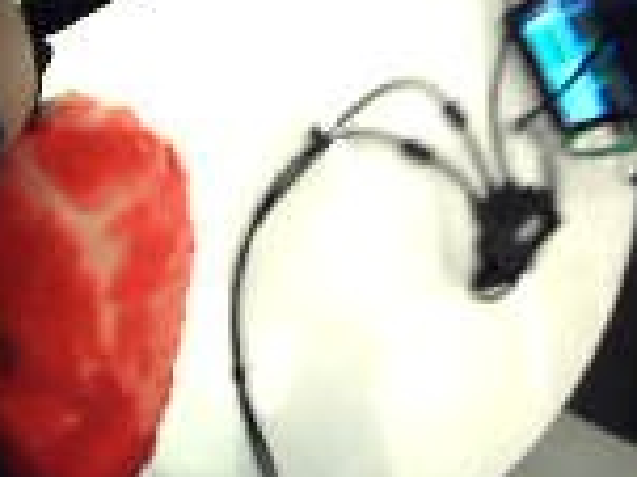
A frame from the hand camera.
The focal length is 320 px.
what depth is the surface at (x=533, y=90) at
approx. 225 mm

Tell me: the surface at (x=322, y=52) or the surface at (x=499, y=128), which is nearer the camera?
the surface at (x=322, y=52)

Assess if the surface at (x=550, y=322) is at a larger distance from the camera than the surface at (x=242, y=420).
yes

What's the range from the camera to the surface at (x=238, y=162)?
approx. 188 mm

